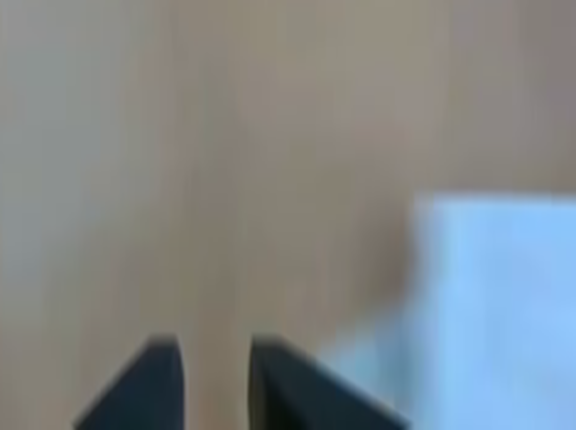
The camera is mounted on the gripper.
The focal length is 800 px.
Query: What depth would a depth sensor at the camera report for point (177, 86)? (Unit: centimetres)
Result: Roughly 15.2 centimetres from the viewpoint.
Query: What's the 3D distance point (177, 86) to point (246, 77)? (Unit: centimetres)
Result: About 1.3 centimetres apart.
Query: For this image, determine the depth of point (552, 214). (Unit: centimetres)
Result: I'd estimate 16.3 centimetres.
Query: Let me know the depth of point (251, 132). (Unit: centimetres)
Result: Somewhere near 15.4 centimetres.
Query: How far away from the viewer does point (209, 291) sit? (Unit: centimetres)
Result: Maybe 15.0 centimetres.
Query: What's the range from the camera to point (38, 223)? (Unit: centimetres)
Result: Depth: 14.5 centimetres.
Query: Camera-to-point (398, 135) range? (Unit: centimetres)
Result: 15.9 centimetres from the camera.
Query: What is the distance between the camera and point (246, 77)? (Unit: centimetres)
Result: It's roughly 15.5 centimetres from the lens.
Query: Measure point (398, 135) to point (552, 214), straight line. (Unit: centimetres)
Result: It comes to 3.3 centimetres.
